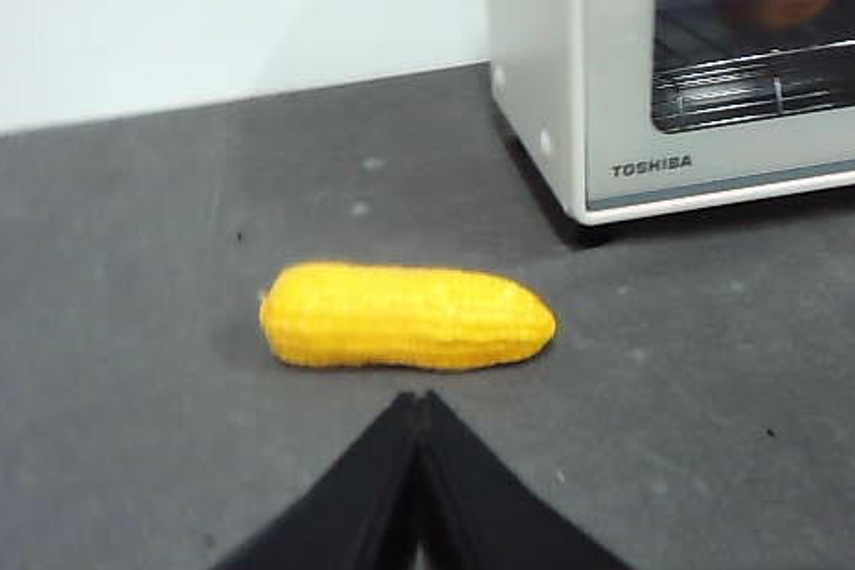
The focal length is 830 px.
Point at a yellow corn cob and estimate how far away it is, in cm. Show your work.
Position in the image: (326, 313)
Edges: (260, 314), (554, 318)
Span in the image = sqrt((554 - 260)^2 + (318 - 314)^2) = 294 px
Physical span: about 13.4 cm
Depth = focal length * physical span / span in the image = 830 * 13.4 / 294 = 37.8 cm
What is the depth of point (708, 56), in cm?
40.3
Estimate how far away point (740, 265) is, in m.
0.43
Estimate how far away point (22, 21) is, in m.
0.69
